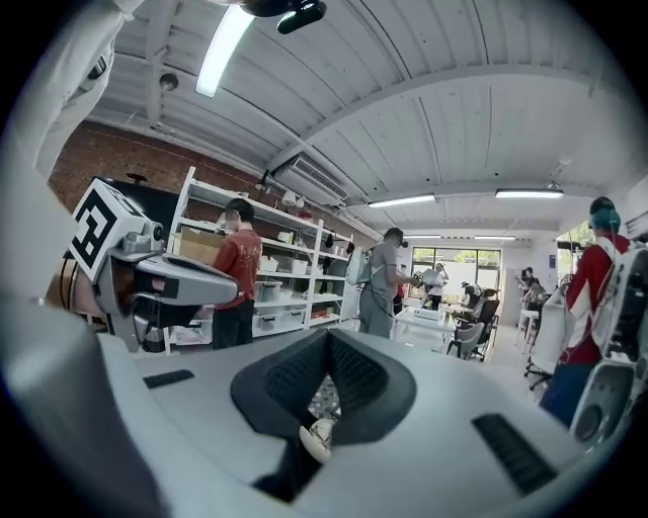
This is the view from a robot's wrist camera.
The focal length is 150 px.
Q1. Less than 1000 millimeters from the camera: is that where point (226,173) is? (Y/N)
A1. N

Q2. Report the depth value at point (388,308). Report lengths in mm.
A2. 1299 millimeters

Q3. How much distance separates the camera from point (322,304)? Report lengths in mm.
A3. 3145 millimeters

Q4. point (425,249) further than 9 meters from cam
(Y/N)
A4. N

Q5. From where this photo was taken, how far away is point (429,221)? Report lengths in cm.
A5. 374.7 centimeters

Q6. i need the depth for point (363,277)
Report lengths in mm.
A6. 1408 millimeters

